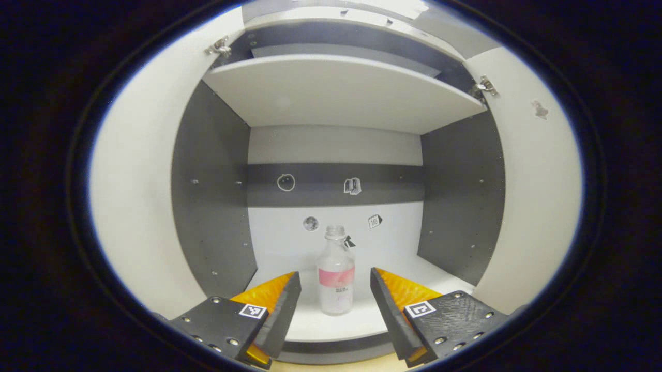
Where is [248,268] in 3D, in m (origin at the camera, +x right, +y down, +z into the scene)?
(-0.205, 0.222, 0.330)

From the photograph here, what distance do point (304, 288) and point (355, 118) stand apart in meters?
0.471

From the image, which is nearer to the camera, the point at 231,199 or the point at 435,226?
the point at 231,199

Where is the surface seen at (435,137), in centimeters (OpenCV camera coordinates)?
(30.0, -17.0, 38.6)

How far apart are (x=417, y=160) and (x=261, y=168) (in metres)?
0.445

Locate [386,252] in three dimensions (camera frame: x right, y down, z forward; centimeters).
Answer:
(16.8, 21.6, 44.8)

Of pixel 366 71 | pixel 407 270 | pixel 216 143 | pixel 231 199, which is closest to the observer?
pixel 366 71

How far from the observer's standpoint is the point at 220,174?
241 millimetres

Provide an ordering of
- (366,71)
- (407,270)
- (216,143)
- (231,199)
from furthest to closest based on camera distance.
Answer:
(407,270)
(231,199)
(216,143)
(366,71)

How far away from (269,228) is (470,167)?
521mm

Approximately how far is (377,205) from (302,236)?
0.728ft

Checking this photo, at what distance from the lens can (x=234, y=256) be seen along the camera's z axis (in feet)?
0.872

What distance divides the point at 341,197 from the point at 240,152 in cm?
27.6

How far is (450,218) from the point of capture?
0.344m

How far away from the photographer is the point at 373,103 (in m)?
0.273

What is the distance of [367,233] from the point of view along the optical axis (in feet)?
1.427

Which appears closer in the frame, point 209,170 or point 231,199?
point 209,170

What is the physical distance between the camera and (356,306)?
0.257m

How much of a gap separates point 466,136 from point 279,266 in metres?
0.617

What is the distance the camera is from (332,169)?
0.414 meters

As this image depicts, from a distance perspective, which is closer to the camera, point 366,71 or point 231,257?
point 366,71

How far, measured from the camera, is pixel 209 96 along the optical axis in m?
0.157

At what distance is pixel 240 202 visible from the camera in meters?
0.338
